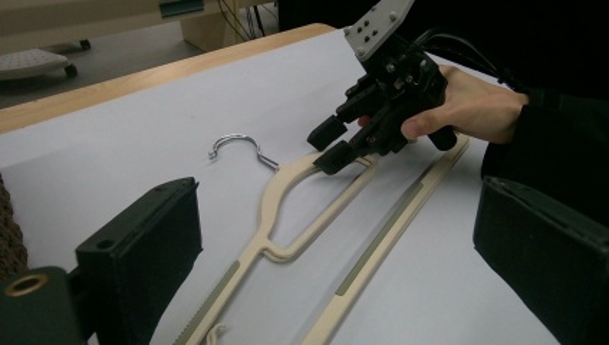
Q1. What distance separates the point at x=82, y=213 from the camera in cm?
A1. approx. 26.4 cm

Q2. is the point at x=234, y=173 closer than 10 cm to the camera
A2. no

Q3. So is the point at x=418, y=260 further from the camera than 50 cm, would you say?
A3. no

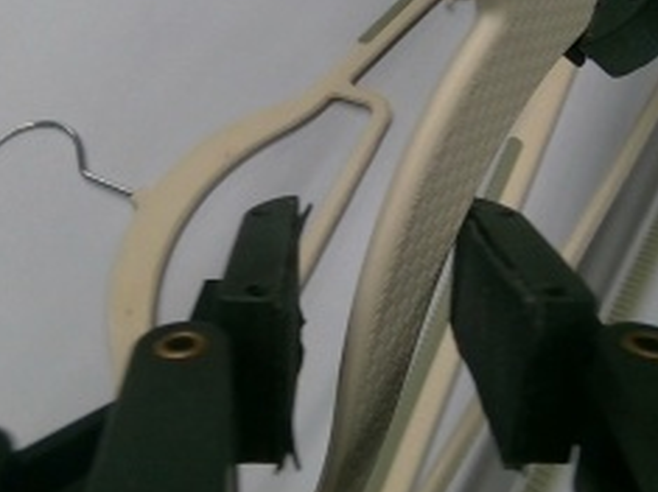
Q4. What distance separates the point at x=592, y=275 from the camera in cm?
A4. approx. 19.8 cm

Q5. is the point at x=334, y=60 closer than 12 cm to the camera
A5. no

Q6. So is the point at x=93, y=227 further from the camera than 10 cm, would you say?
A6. yes

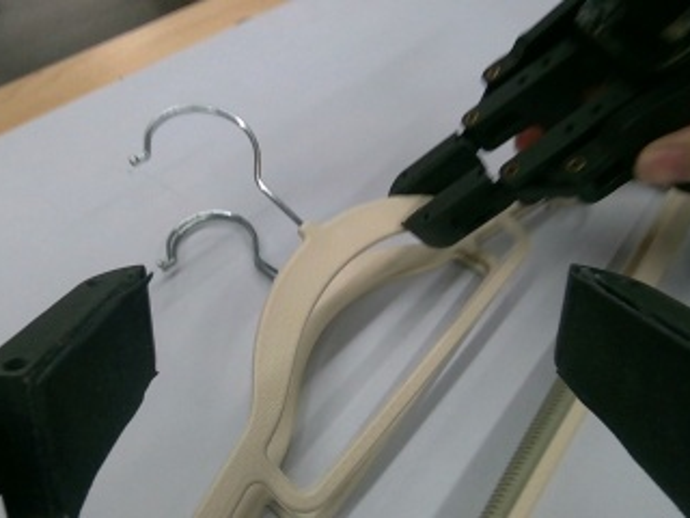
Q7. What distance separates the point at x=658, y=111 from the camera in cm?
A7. approx. 15.5 cm

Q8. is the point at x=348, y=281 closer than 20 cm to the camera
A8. no

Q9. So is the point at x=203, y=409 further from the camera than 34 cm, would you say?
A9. no

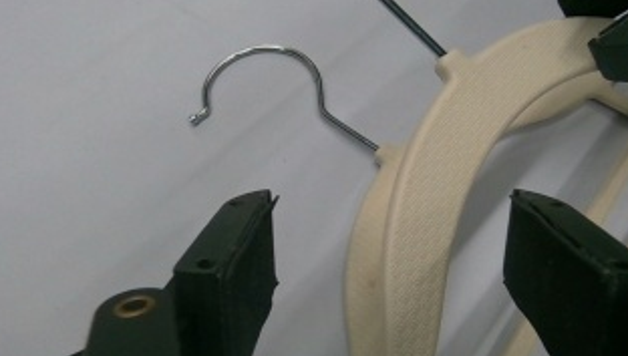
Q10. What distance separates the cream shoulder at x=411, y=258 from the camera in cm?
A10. approx. 9.0 cm

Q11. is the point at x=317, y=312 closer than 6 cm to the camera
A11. no

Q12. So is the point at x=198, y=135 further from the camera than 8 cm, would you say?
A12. yes

